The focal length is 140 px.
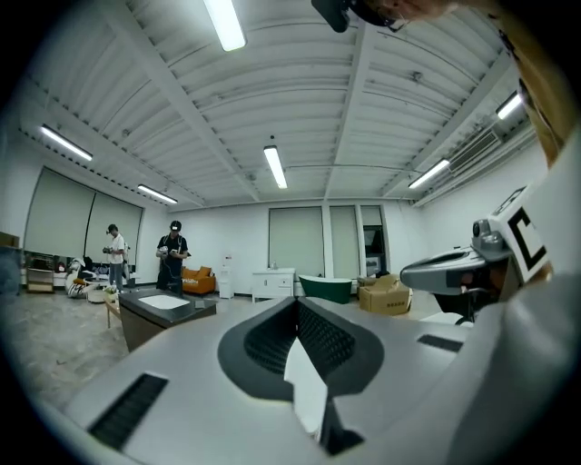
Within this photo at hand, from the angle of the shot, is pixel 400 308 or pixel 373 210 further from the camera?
pixel 373 210

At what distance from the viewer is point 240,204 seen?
3.88 meters

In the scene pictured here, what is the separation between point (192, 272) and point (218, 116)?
12.697 feet

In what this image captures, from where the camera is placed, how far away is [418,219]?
3.31m

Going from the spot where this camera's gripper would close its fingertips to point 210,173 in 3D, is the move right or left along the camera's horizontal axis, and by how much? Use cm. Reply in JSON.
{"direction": "left", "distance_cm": 174.1}

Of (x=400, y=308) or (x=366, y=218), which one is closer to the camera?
(x=400, y=308)

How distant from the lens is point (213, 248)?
3652mm

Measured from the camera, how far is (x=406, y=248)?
3.20m

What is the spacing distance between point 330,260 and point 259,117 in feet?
10.83

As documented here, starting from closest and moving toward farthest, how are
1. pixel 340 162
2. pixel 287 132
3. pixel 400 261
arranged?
1. pixel 287 132
2. pixel 340 162
3. pixel 400 261

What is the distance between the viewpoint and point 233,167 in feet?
7.22

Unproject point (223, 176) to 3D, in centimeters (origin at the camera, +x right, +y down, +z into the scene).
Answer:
(-150.4, -118.8, 271.2)

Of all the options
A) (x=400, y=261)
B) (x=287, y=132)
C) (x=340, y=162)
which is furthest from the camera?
(x=400, y=261)

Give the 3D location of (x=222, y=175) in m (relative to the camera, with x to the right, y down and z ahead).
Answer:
(-1.509, -1.196, 2.676)

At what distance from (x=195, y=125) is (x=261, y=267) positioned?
10.612 feet

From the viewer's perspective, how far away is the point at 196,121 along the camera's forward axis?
1172mm

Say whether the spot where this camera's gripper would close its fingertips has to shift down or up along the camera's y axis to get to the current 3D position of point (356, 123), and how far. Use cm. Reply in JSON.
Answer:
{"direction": "up", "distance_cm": 156.0}

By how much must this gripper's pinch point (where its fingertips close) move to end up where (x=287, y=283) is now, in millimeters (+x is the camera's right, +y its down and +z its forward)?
(-117, 1133, 2812)

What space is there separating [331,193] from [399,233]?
228.2cm

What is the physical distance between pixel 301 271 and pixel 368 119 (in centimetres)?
341.6

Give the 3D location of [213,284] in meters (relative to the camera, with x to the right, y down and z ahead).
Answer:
(-2.201, 1.524, 3.390)

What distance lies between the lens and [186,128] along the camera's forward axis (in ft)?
4.49

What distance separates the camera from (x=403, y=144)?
1.75 metres

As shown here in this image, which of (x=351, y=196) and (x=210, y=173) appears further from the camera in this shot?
(x=351, y=196)

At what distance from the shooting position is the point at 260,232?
3.70 metres

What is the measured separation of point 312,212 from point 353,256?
1657mm

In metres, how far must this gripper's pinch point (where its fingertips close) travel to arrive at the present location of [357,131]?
2.39
